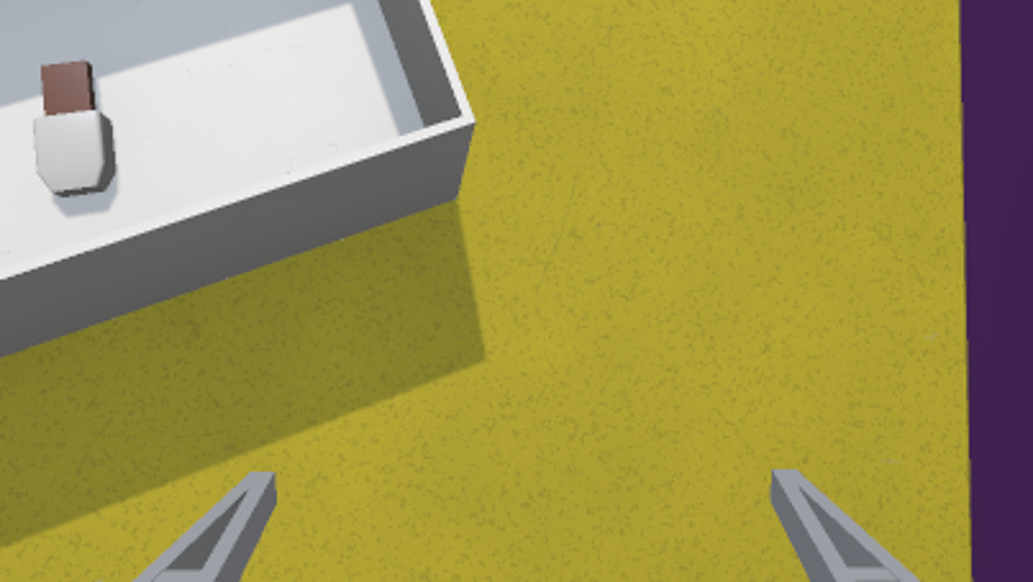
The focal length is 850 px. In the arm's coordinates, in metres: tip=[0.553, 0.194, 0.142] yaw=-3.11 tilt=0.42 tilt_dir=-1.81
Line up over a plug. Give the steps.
Plug: at (73, 134)
Where the gripper would land: (474, 431)
Error right in the picture ~ -0.120 m
Error up in the picture ~ 0.087 m
Picture right, in the arm's axes = (cos(yaw), sin(yaw)) = (cos(-3.11), sin(-3.11)) = (-1.000, -0.032)
Picture up, in the arm's axes = (-sin(yaw), cos(yaw)) = (0.032, -1.000)
Move = error right * picture right + error up * picture up = -0.120 * (-1.000, -0.032) + 0.087 * (0.032, -1.000) = (0.123, -0.083) m
New position = tip + move = (0.553, 0.194) + (0.123, -0.083) = (0.676, 0.111) m
Length of the move = sqrt(0.123**2 + (-0.083)**2) = 0.148 m
Lined up before the move (within 0.02 m)? 0.148 >= 0.02, so no
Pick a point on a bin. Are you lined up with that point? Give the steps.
Bin: at (178, 3)
Where the gripper would land: (474, 431)
Error right in the picture ~ -0.097 m
Error up in the picture ~ 0.135 m
Picture right, in the arm's axes = (cos(yaw), sin(yaw)) = (cos(-3.11), sin(-3.11)) = (-1.000, -0.032)
Picture up, in the arm's axes = (-sin(yaw), cos(yaw)) = (0.032, -1.000)
Move = error right * picture right + error up * picture up = -0.097 * (-1.000, -0.032) + 0.135 * (0.032, -1.000) = (0.101, -0.132) m
New position = tip + move = (0.553, 0.194) + (0.101, -0.132) = (0.654, 0.062) m
Length of the move = sqrt(0.101**2 + (-0.132)**2) = 0.166 m
Lined up (within 0.02 m)? 0.166 >= 0.02, so no
